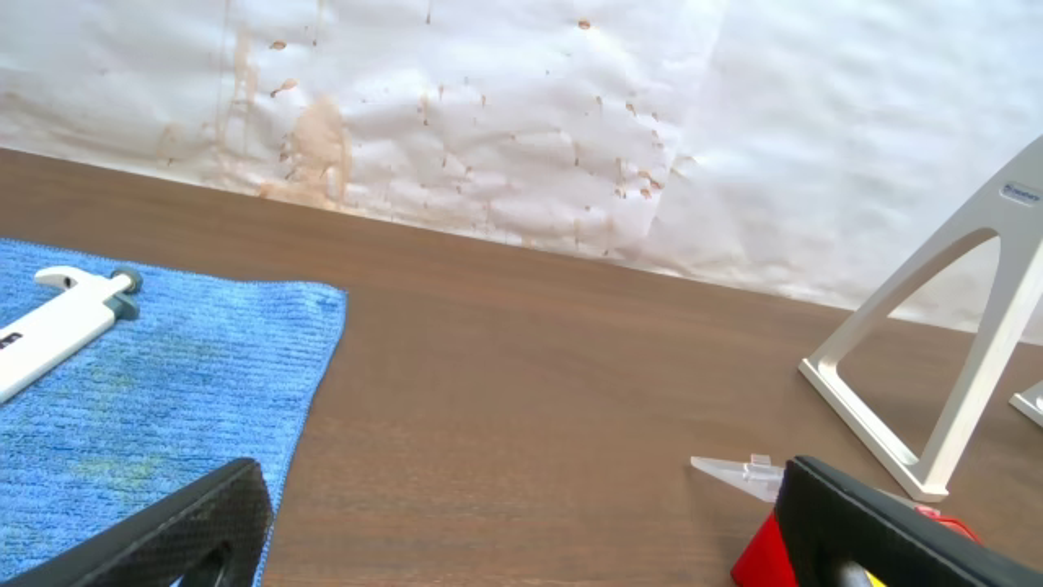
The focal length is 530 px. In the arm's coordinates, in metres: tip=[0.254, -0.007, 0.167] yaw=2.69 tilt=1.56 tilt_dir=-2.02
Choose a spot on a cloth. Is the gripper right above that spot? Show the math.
Cloth: pixel (198, 392)
Going straight down, the gripper lands: below the image
Offset right in the image ≈ -0.163 m
Offset up in the image ≈ 0.172 m
Image right, in the arm's axes = (cos(yaw), sin(yaw)) = (cos(2.69), sin(2.69)) = (-0.900, 0.436)
Image up, in the arm's axes = (-sin(yaw), cos(yaw)) = (-0.436, -0.900)
Move = offset right * image right + offset up * image up = -0.163 * (-0.900, 0.436) + 0.172 * (-0.436, -0.900) = (0.072, -0.226) m
New position = tip + move = (0.254, -0.007) + (0.072, -0.226) = (0.326, -0.233) m
Length of the move = sqrt(0.072^2 + (-0.226)^2) = 0.237 m
Lined up (within 0.02 m)? 0.237 >= 0.02, so no
